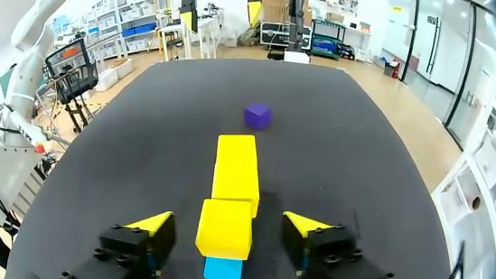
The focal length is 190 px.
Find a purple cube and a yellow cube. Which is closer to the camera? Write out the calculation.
Purple cube: at (257, 113), depth ≈ 29.1 cm
Yellow cube: at (224, 230), depth ≈ 9.9 cm
Comparison: 9.9 < 29.1
Closer: yellow cube
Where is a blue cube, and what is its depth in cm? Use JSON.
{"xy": [220, 270], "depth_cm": 13.0}
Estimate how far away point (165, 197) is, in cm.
21.3
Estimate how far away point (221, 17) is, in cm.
318.0
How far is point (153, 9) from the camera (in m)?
3.012
